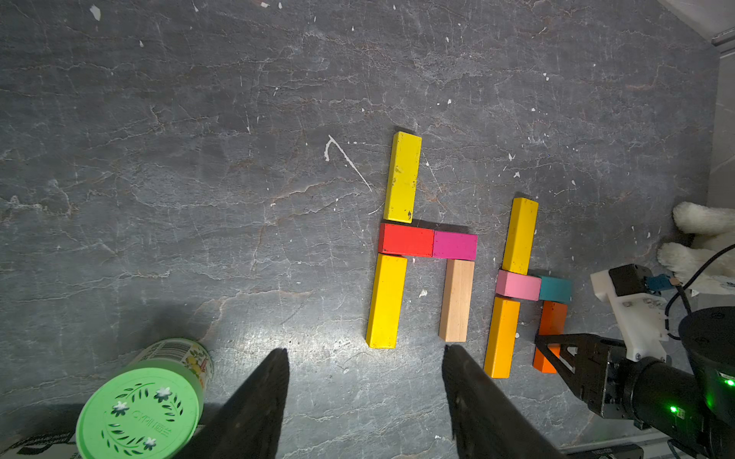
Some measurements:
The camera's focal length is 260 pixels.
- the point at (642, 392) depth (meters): 0.239
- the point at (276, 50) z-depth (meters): 0.245
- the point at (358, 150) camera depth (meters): 0.272
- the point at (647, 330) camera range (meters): 0.259
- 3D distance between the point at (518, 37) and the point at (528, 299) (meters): 0.325
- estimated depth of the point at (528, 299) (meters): 0.332
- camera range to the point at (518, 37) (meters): 0.343
